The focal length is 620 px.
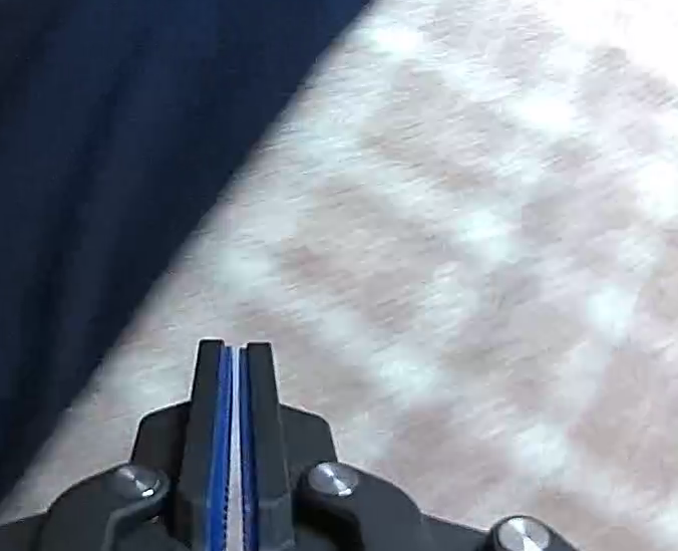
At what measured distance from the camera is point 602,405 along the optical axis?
20.8 cm

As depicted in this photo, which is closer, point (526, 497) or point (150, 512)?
point (150, 512)

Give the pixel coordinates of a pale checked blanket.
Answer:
(634, 152)

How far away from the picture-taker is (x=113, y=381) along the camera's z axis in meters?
0.19

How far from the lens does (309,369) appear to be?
19.8 cm

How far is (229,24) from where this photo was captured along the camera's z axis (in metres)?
0.20

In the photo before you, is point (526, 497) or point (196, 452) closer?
point (196, 452)

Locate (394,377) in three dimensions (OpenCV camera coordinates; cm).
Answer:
(1.9, 3.4, 20.1)

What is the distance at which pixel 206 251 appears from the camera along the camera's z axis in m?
0.21

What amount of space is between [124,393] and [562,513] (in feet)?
0.51

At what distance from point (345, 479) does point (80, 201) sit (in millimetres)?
137

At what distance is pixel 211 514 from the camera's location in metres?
0.08

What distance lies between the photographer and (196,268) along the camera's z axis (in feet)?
0.67

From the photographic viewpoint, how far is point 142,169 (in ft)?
0.62

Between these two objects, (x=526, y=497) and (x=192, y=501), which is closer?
(x=192, y=501)

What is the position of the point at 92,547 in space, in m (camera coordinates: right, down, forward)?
(-0.030, 0.036, 0.069)

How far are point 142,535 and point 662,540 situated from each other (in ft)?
0.67

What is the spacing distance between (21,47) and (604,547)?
276mm
